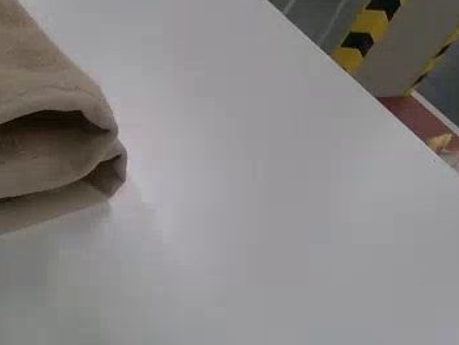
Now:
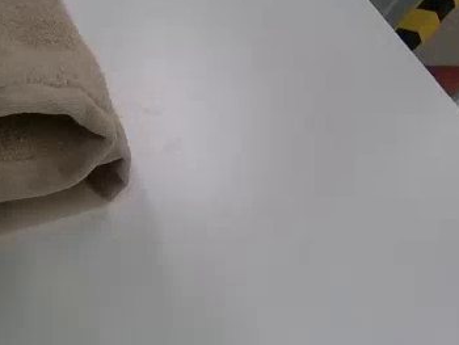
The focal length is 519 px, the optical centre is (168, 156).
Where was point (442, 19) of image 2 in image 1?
[364, 54]
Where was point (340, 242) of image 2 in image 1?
[307, 220]
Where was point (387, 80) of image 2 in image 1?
[325, 93]
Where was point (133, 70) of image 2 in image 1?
[111, 95]
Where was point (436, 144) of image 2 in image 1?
[374, 141]
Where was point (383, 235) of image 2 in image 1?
[342, 213]
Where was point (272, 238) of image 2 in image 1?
[250, 220]
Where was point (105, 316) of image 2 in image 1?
[123, 288]
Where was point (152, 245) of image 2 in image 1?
[152, 231]
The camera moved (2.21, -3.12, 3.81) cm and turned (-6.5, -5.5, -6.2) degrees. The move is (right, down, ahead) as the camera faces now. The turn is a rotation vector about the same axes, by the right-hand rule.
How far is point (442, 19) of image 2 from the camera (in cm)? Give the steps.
Same point in image 1: (364, 54)
Lens distortion: small
Corrected for the turn = (364, 54) rotated by (6.5, 5.5, 6.2) degrees = (444, 12)
Disparity in y = 12 - 19 = -7 px, too small to triangulate
Depth ≈ 207.9 cm
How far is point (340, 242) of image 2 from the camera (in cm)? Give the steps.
Same point in image 1: (307, 220)
Lens distortion: small
Corrected for the turn = (307, 220) rotated by (6.5, 5.5, 6.2) degrees = (356, 180)
Disparity in y = 180 - 242 = -62 px
Pixels from centre = 180 - 156 = 24 px
Depth = (focal length × move down - pixels from centre × move ahead) / disparity = (519 × (-3.12) - 24 × 3.81) / (-62) = (-1619.28 - 91.44) / (-62) = -1710.72 / (-62) = 27.6 cm
